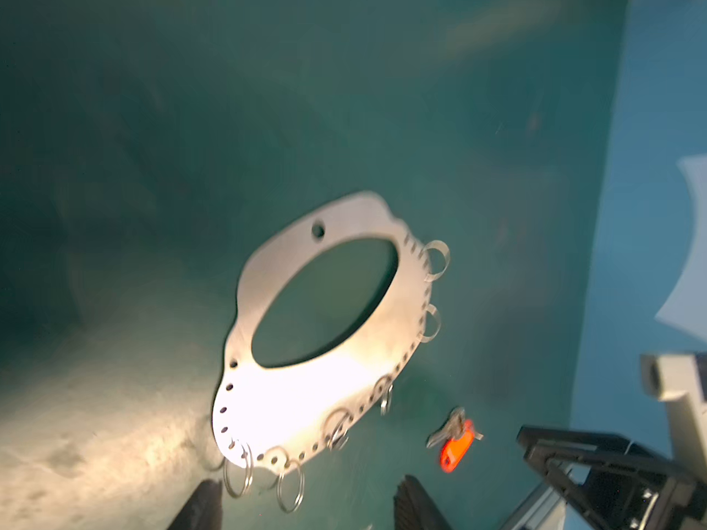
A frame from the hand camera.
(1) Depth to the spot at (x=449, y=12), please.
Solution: The camera is 25.2 centimeters from the spot at (x=449, y=12).
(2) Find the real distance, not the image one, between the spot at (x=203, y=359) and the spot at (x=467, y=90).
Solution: That's roughly 24.5 centimeters.
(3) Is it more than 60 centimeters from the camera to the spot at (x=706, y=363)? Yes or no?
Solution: no
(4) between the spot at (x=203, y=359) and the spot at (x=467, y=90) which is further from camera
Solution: I'd go with the spot at (x=467, y=90).
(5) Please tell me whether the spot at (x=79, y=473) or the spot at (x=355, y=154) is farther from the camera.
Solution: That would be the spot at (x=355, y=154).
